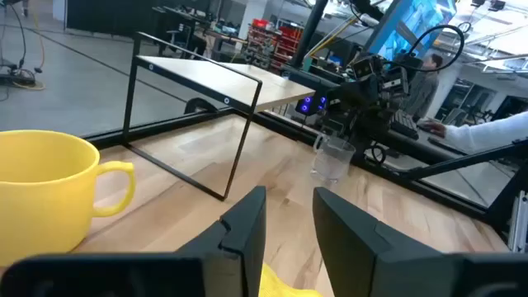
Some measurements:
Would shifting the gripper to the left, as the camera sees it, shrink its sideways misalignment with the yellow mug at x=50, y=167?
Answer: yes
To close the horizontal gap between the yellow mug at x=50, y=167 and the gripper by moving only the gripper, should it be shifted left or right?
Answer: left
